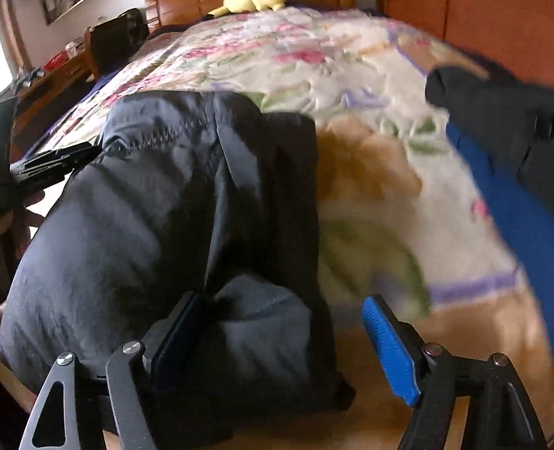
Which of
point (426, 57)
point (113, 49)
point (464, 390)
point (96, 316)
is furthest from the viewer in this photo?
point (113, 49)

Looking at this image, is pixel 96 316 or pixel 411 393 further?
pixel 96 316

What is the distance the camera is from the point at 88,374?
60 millimetres

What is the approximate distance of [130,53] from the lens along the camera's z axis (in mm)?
1277

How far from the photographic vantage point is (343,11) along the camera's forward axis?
1204 millimetres

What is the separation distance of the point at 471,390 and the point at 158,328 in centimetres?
10.6

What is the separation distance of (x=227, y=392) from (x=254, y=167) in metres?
0.128

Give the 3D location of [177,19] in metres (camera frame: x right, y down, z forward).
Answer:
(-0.710, -1.473, 1.369)

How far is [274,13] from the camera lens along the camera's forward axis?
1200mm

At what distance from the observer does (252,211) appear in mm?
162

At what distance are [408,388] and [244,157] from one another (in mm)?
152

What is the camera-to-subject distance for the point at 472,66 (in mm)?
396

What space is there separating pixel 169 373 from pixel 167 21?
7.036 feet

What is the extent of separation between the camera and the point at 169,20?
4.485 ft

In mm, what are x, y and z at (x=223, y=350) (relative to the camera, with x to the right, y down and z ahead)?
(-21, 48, 93)

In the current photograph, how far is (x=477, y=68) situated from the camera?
0.388 meters

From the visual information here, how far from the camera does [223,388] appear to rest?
8.5 centimetres

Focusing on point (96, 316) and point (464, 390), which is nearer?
point (464, 390)

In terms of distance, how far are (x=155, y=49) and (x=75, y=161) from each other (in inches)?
57.39

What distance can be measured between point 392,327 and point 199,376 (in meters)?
0.073

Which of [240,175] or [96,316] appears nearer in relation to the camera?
[96,316]

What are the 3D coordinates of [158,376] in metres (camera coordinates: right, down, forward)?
(-0.035, 0.045, 0.064)

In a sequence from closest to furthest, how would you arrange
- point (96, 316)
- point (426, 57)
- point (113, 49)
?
point (96, 316), point (426, 57), point (113, 49)
